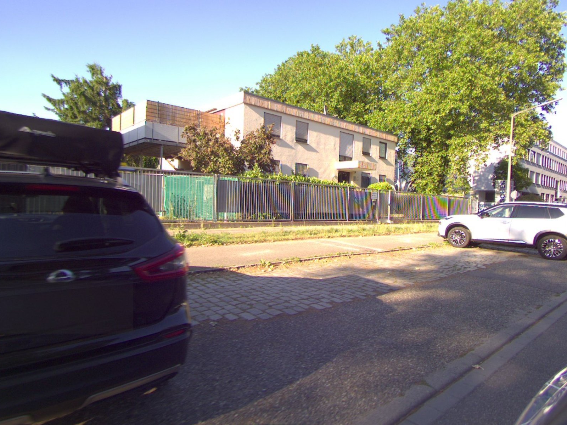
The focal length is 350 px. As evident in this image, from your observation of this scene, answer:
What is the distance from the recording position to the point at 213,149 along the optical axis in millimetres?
16116

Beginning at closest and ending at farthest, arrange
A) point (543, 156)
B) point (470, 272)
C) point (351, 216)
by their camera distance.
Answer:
point (470, 272), point (351, 216), point (543, 156)

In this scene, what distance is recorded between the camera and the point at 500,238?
463 inches

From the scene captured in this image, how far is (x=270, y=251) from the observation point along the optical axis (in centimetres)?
886

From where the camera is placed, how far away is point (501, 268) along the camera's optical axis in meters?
8.56

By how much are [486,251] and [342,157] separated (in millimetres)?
16663

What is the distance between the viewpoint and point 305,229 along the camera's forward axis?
14052mm

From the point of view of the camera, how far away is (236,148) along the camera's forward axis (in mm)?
17898

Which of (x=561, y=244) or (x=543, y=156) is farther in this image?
(x=543, y=156)

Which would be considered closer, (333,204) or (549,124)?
(333,204)

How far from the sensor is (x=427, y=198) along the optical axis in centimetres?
2548

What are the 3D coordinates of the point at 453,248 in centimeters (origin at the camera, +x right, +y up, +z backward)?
(565, -115, -1186)

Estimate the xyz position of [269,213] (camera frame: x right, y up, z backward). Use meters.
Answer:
(-0.61, -0.02, -15.86)

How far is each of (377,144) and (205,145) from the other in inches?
666

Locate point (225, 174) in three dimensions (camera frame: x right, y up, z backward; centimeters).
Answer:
(-271, 172, -1638)

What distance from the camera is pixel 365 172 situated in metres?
28.8

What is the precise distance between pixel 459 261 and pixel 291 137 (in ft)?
49.0

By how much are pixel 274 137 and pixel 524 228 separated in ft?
38.0

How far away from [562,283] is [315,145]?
18683 mm

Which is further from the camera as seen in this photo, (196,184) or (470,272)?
(196,184)

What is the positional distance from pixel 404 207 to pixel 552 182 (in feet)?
205

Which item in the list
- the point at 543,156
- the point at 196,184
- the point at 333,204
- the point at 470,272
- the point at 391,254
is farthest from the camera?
the point at 543,156

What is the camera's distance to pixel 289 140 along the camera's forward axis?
2294cm
